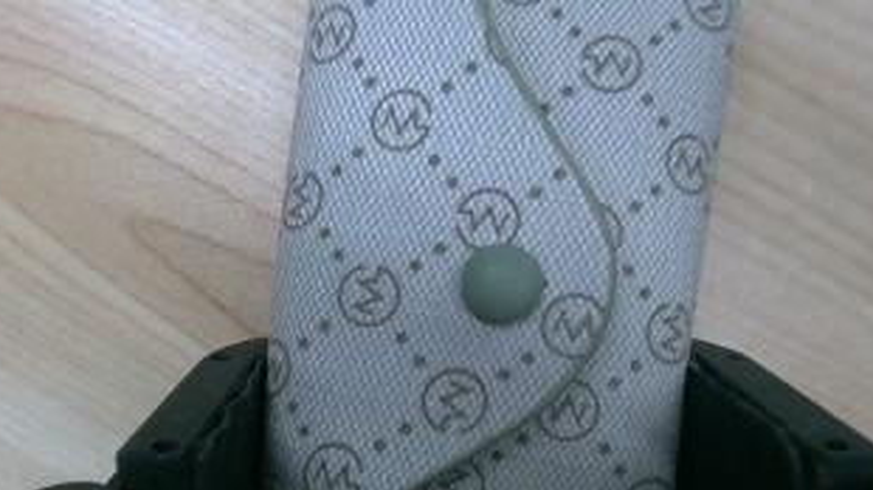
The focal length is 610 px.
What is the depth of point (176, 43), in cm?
10.6
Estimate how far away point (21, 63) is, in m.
0.106
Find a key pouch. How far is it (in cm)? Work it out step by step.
Pixel: (497, 283)
Edge pixels: (279, 270), (694, 311)
Size in the image = sqrt((694 - 279)**2 + (311 - 270)**2) = 417 px
Real size ~ 5.4 cm
Distance = focal length * real size / size in the image = 610 * 5.4 / 417 = 7.9 cm
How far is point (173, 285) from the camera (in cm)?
10.8
